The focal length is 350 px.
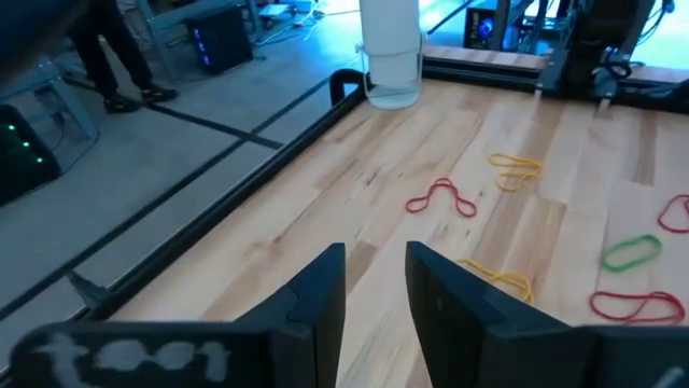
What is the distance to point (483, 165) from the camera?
525mm

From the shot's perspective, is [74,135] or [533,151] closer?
[533,151]

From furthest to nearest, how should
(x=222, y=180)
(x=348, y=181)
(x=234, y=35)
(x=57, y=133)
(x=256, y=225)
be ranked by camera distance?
(x=234, y=35) → (x=57, y=133) → (x=222, y=180) → (x=348, y=181) → (x=256, y=225)

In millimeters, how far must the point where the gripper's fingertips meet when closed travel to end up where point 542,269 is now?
345

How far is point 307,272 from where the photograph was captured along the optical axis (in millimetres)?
83

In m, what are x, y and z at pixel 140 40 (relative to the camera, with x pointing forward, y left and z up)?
(3.262, 1.949, 1.484)

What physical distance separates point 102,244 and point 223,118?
123.2cm

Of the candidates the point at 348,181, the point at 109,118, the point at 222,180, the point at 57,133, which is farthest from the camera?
the point at 109,118

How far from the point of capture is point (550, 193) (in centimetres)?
46.6

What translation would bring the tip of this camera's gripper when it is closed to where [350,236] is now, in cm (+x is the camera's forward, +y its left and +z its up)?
(34.3, 0.5, -3.1)

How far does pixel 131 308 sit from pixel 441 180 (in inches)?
17.13

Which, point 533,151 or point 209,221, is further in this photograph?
point 533,151

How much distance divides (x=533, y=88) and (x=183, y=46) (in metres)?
3.574

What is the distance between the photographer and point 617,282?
35.9 cm

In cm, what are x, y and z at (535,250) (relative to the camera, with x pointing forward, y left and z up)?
(40.1, -21.8, -6.1)

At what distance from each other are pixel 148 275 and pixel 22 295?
173.1 centimetres

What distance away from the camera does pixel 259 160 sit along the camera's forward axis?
6.986ft

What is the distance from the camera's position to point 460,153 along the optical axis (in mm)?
556

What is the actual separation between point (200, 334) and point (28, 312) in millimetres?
2078

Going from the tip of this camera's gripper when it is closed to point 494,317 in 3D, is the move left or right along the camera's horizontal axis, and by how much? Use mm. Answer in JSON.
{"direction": "right", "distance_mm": 16}

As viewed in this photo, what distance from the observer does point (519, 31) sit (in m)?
2.451

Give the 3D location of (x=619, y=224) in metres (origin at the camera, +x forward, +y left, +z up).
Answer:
(0.414, -0.327, -0.032)

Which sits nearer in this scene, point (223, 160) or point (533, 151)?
point (533, 151)

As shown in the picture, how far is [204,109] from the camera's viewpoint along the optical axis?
109.05 inches

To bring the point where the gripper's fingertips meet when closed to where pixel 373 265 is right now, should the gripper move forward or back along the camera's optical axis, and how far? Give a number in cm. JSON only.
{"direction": "forward", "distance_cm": 30.3}

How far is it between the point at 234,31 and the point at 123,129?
53.21 inches

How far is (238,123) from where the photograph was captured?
252.5cm
